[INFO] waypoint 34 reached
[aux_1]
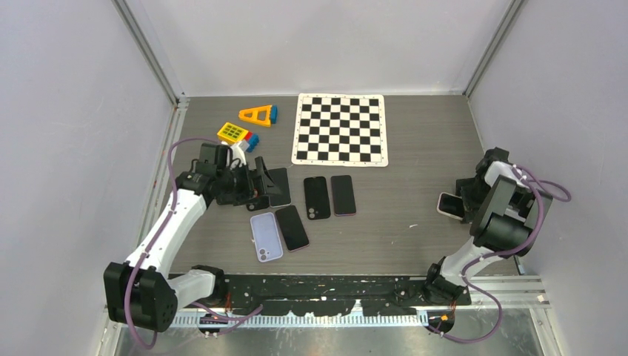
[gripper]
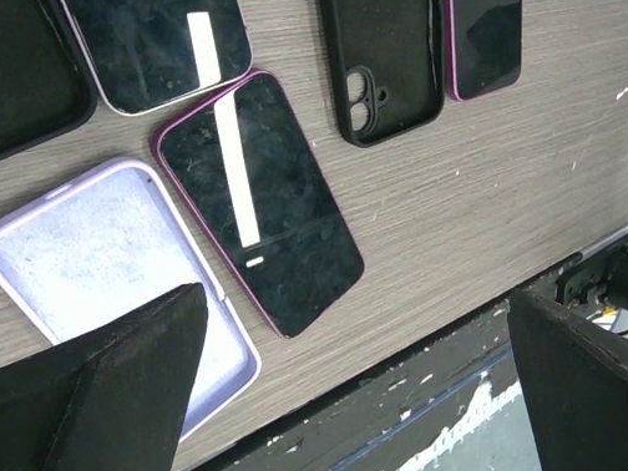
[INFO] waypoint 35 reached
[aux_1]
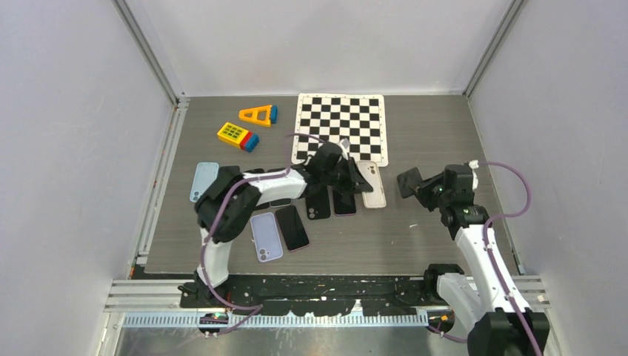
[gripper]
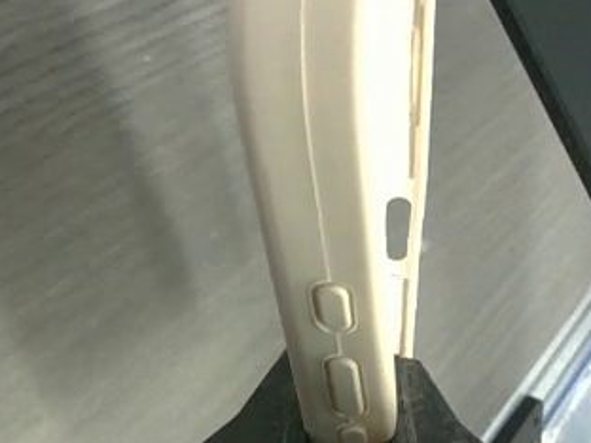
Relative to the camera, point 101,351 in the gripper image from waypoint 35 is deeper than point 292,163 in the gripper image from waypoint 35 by five inches.
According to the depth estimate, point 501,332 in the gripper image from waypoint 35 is sixteen inches from the camera.
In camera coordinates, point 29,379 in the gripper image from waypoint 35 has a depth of seven inches.
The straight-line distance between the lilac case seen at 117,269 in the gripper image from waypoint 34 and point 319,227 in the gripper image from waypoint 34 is four inches.
